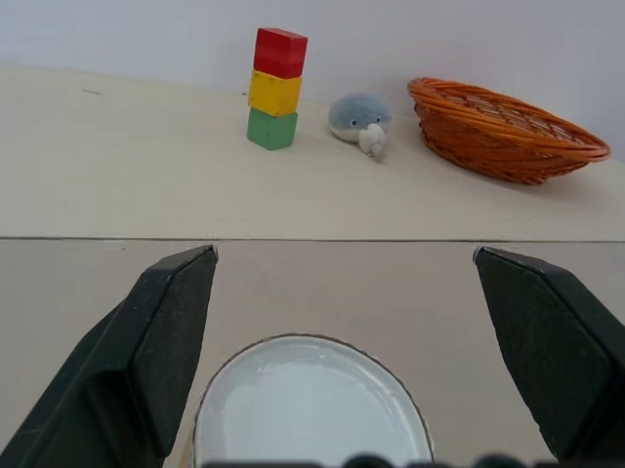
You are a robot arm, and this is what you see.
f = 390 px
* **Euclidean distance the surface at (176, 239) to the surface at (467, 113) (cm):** 37.2
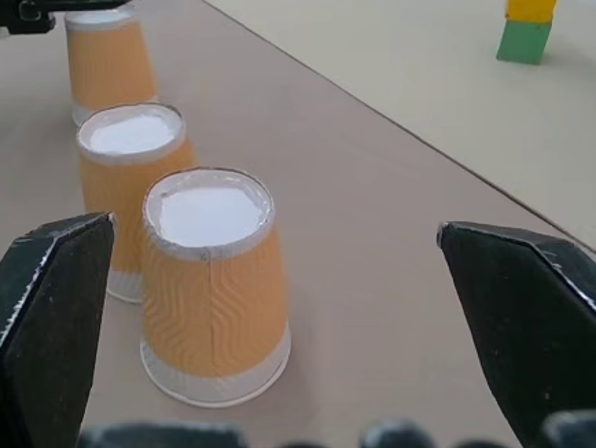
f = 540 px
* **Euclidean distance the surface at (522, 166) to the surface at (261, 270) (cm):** 26.1
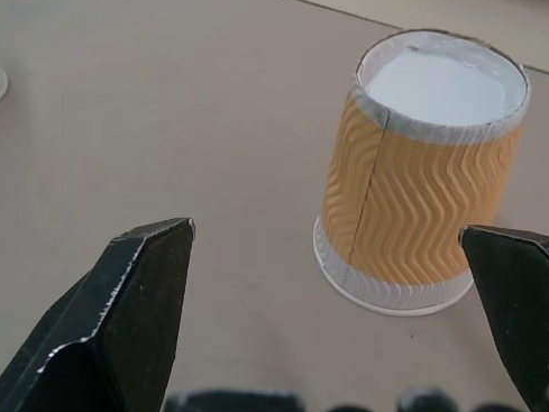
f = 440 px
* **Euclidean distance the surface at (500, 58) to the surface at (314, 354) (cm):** 12.4
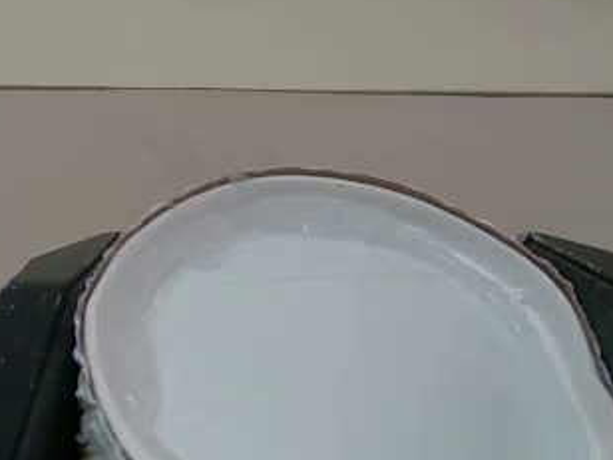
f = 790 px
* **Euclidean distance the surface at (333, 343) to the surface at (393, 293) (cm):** 0.9
